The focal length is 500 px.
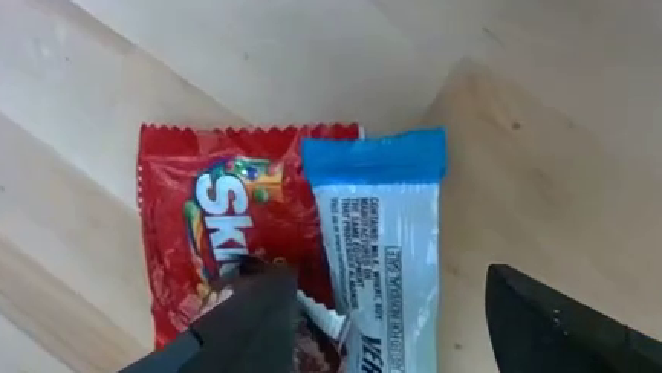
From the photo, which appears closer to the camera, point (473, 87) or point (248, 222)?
point (473, 87)

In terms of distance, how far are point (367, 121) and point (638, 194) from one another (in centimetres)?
6.2

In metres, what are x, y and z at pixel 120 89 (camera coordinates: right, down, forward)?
(-0.060, -0.028, 0.147)

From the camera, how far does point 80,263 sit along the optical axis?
17.1 centimetres

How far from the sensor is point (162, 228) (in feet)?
0.473

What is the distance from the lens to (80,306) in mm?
176

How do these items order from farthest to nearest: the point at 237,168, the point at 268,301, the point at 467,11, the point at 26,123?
the point at 26,123 > the point at 237,168 > the point at 467,11 > the point at 268,301

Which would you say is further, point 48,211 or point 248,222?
point 48,211

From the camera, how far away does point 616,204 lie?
4.11 inches

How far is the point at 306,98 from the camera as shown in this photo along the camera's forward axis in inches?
4.95

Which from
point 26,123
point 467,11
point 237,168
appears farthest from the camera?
point 26,123

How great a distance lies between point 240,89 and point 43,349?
13.5cm

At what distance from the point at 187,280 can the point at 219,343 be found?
0.080m

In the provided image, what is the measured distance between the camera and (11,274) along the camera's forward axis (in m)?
0.186

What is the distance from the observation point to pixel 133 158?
0.151m

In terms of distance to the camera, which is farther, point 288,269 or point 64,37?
point 64,37

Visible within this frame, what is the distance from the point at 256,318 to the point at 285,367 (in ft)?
0.067

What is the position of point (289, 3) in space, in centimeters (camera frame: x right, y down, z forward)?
(-1.0, -4.4, 12.2)

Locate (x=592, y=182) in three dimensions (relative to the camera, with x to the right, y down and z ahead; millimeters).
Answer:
(57, -1, 105)

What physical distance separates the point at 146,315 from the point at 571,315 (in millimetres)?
135

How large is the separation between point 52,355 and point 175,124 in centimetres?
11.2

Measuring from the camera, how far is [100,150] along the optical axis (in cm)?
15.5

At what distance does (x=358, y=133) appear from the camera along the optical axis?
0.398 ft
